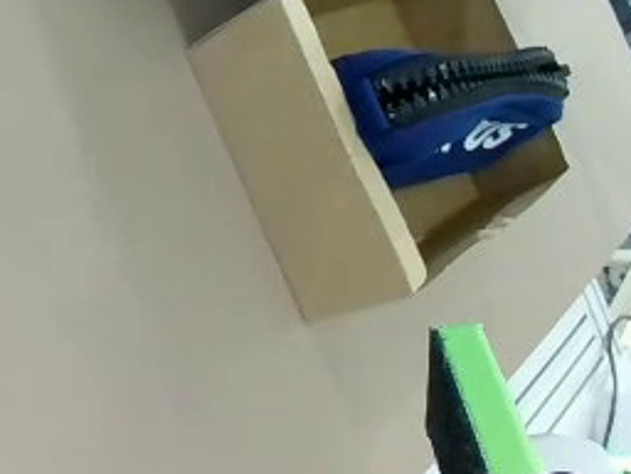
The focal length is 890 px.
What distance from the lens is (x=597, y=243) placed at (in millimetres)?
855

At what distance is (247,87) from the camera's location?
0.51 meters

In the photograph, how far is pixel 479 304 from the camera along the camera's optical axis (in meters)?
0.68

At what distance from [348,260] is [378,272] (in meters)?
0.02

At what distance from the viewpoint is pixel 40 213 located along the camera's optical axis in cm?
42.9

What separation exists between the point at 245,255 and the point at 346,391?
0.11 m

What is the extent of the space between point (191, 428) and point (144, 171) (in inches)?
5.58

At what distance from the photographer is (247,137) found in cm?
52.1

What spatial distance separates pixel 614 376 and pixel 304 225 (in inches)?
26.79

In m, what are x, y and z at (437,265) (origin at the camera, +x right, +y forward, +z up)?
(0.073, 0.534, -0.018)

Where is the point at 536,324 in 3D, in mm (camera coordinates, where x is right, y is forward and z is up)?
(185, 734, -75)

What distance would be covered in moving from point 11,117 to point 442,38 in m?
0.37

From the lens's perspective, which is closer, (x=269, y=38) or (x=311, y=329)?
(x=269, y=38)

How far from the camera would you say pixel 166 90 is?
50.8cm

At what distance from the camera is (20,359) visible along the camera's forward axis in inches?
15.84

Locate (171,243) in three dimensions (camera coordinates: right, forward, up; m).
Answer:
(-0.078, 0.485, -0.004)

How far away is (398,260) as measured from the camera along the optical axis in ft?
1.60

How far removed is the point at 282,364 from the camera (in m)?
0.52

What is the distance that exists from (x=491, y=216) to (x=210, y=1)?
0.25 meters
